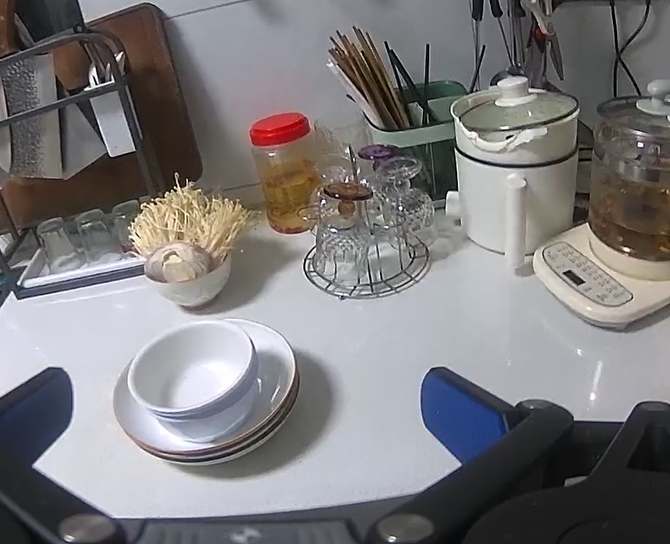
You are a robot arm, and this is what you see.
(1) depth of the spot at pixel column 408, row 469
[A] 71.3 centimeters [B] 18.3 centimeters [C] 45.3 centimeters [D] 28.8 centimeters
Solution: C
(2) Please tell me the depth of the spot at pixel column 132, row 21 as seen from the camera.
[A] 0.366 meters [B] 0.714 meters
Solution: B
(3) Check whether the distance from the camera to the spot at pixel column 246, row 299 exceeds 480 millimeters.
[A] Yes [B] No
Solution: A
